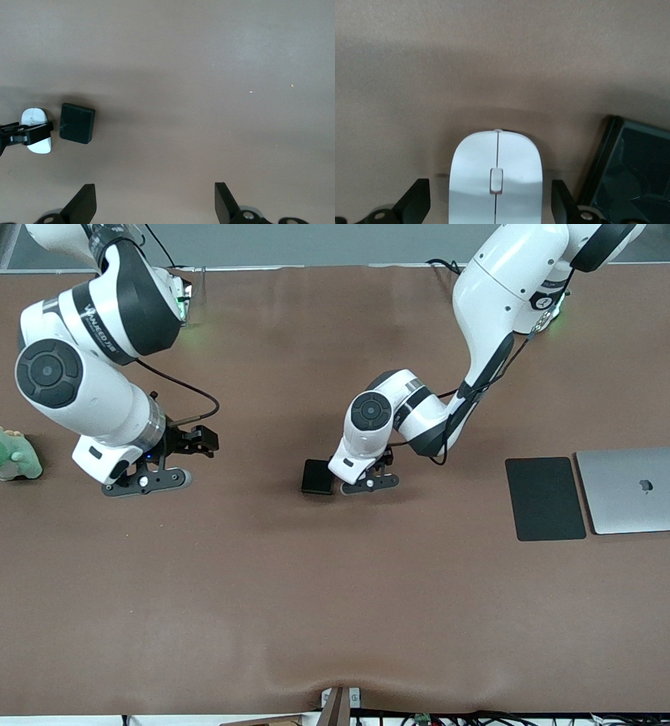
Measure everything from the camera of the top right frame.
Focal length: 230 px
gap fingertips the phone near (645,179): 10 cm
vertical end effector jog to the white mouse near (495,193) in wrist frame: up: 2 cm
